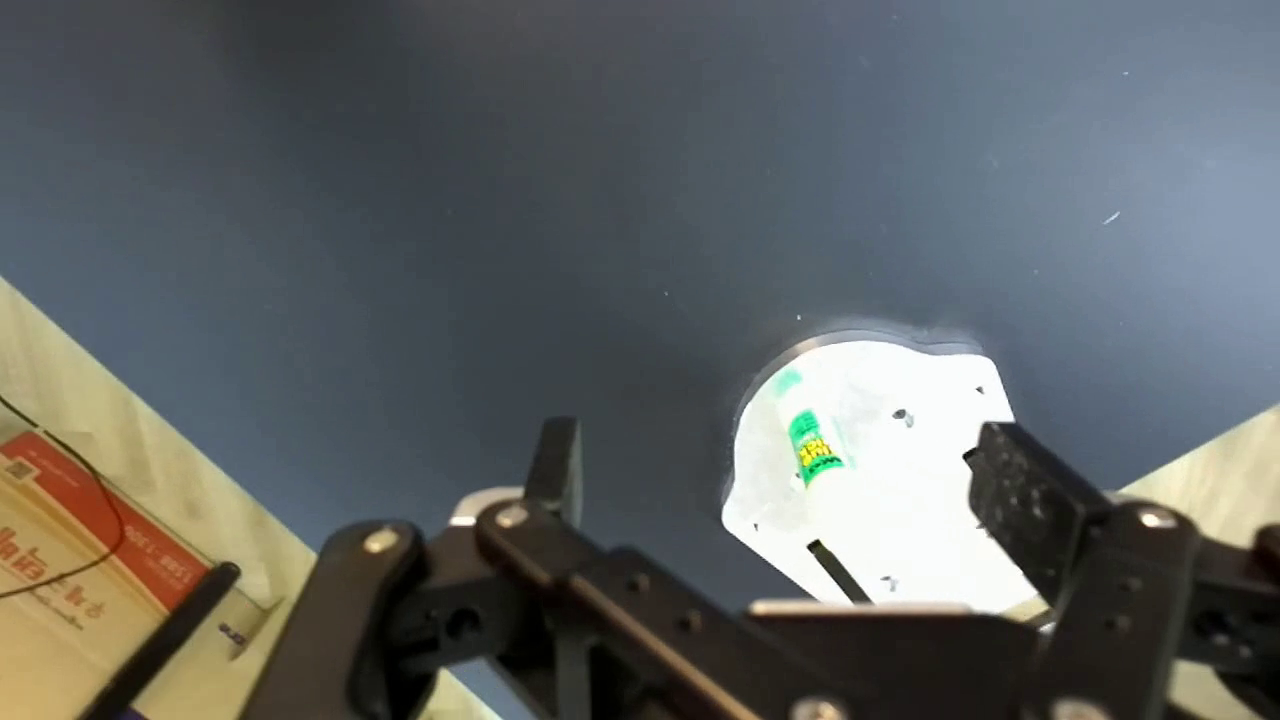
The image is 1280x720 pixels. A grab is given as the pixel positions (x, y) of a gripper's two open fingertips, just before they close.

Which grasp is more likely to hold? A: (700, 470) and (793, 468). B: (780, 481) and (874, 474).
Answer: B

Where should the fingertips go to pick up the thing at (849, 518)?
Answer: [[785, 493], [876, 462]]

